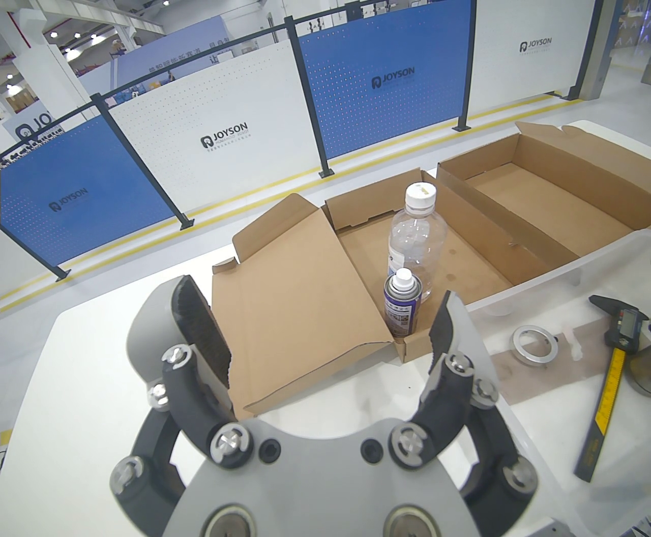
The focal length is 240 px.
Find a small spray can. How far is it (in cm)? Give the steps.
Position in the image: (401, 305)
Opposite edges: (384, 299), (419, 306)
Apparent size = √((419 − 384)² + (306 − 299)²) = 36 px
Physical size ≈ 4.2 cm
Distance = focal length × physical size / apparent size = 240 × 4.2 / 36 = 28.0 cm
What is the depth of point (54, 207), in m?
1.984
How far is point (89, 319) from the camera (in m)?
0.532
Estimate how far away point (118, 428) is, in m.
0.352
